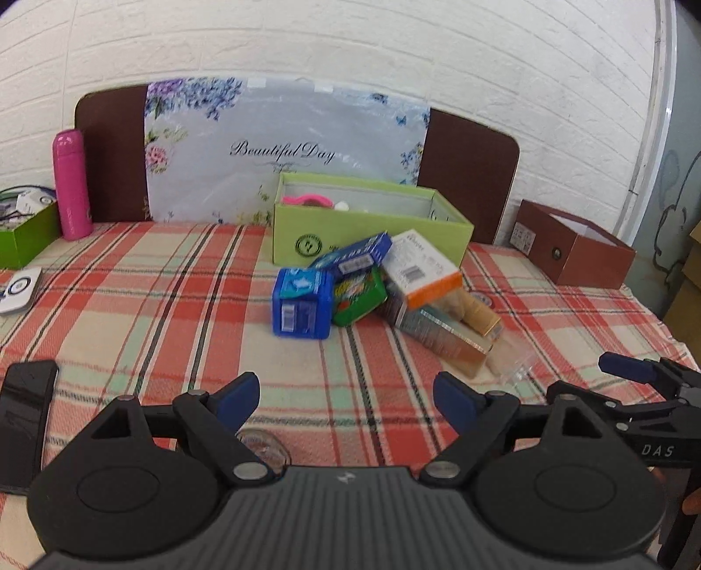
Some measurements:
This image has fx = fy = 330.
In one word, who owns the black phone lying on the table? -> Unknown
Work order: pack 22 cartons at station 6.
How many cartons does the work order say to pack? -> 22 cartons
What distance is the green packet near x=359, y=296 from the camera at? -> It's about 331mm away.
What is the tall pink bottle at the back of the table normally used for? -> It is normally used for carrying and storing a drink.
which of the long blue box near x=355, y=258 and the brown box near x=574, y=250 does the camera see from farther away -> The farther one is the brown box.
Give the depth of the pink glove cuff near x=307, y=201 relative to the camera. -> I'd say 382mm.
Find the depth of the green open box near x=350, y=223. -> Depth: 404mm.
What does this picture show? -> A black gripper faces a table with a plaid cloth, where small packages lie in front of an open green box, with a pink bottle, a phone and a brown box around them.
